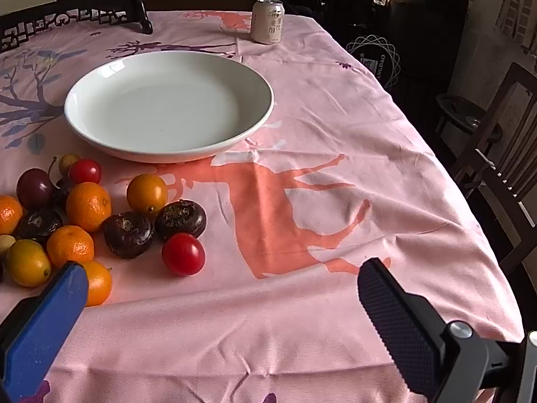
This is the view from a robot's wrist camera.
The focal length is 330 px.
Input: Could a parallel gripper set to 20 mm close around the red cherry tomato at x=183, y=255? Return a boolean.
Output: false
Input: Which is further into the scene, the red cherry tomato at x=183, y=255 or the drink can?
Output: the drink can
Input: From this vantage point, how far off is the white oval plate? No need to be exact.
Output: about 405 mm
